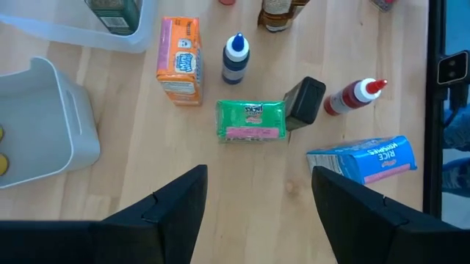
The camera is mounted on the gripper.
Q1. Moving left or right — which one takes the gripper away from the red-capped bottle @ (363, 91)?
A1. left

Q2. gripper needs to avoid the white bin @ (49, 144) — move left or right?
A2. right

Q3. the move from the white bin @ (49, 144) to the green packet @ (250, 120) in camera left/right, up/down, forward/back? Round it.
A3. right: 28 cm, up: 3 cm, back: 9 cm

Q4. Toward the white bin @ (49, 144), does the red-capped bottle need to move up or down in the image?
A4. down

